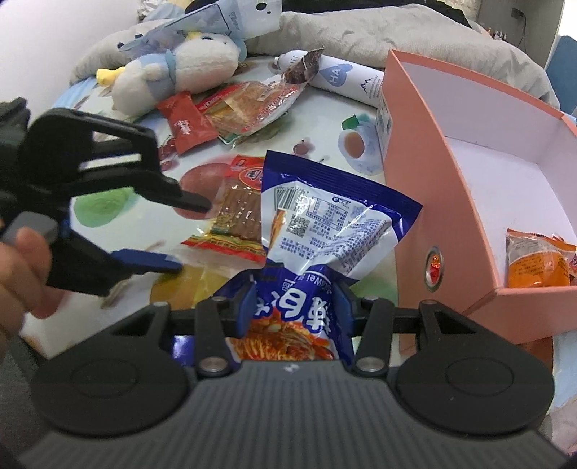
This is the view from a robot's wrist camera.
Which is the closer of the two, point (444,149) or point (272,415)?
1) point (272,415)
2) point (444,149)
Answer: 1
Distance of point (159,294) relative to point (444,149)?
1) 119 mm
2) 233 mm
Answer: 2
please estimate depth for point (286,259)
1) 142 mm
2) 83 mm
Answer: 1
Tell me the distance between point (171,102) and point (286,259).
1) 345 mm
2) 210 mm
Answer: 1
distance from camera to point (316,353)?
1) 67 mm
2) 181 mm
3) 110 mm
Answer: 3
How far away from the viewer does point (171,102) sit?
1) 352 mm
2) 706 mm
3) 498 mm
Answer: 1
